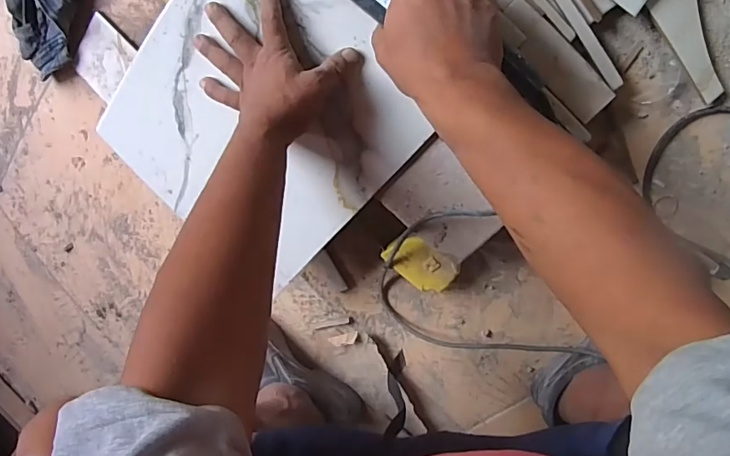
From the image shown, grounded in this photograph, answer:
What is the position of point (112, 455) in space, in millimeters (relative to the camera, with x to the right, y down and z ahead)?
(-137, 120, 232)

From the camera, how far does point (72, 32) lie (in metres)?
0.59

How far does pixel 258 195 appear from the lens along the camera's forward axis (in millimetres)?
372

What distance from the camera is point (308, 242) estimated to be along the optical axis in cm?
55.6

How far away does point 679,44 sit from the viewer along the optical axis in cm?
43.3

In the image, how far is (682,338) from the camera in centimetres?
23.9

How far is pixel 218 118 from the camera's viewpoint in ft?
1.71

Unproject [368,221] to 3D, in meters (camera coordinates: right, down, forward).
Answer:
(0.004, -0.007, 0.618)

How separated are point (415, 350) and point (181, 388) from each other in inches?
17.34

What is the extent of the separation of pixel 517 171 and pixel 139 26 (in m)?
0.52

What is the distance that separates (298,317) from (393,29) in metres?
0.45

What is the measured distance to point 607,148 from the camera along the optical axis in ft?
1.71

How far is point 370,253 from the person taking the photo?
0.63 metres

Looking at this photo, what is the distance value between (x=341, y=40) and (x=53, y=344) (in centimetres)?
81.0

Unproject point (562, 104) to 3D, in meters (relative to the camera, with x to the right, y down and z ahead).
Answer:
(0.184, -0.117, 0.451)

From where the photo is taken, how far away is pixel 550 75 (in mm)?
460
